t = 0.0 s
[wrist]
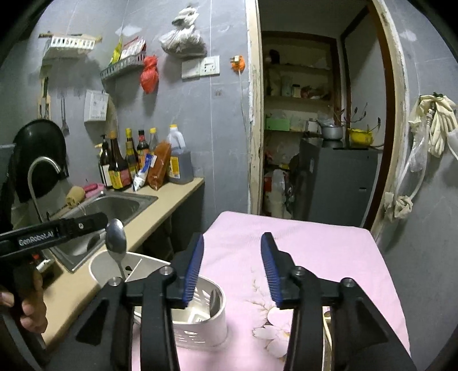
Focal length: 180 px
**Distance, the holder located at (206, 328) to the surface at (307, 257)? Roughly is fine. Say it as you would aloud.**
Two hundred eighty-five millimetres

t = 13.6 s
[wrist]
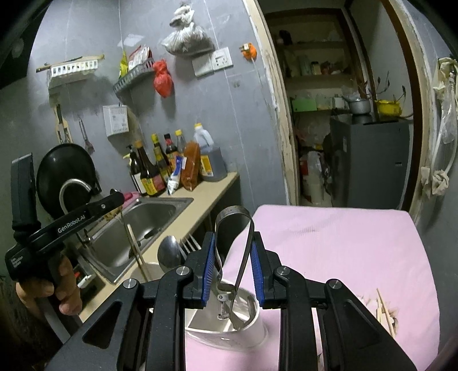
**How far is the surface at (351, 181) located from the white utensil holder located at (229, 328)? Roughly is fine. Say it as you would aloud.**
One thousand ninety-two millimetres

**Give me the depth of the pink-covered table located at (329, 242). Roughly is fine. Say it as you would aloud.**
Three hundred twenty-four millimetres

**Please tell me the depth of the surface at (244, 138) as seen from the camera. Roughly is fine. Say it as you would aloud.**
Seven hundred eight millimetres

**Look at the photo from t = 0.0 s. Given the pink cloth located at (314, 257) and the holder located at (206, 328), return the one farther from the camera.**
The pink cloth

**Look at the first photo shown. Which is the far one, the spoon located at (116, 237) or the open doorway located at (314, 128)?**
The open doorway

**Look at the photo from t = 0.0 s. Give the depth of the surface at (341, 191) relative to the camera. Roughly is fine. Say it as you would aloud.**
One thousand twenty-two millimetres

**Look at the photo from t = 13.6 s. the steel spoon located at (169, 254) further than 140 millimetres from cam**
Yes

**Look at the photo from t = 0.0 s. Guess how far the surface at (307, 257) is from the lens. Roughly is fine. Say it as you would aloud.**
Three hundred forty-four millimetres

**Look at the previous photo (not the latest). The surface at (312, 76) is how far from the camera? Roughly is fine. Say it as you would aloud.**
One thousand five hundred four millimetres

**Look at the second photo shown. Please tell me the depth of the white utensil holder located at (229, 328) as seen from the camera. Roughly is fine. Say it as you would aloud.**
Two hundred thirteen millimetres

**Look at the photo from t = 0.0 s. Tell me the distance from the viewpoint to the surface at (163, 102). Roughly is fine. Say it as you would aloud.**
Seven hundred millimetres

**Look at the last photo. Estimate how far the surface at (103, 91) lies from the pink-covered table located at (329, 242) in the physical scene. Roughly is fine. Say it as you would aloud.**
One thousand one hundred twenty-one millimetres

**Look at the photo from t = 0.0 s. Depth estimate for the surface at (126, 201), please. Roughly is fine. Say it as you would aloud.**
Six hundred twenty-seven millimetres

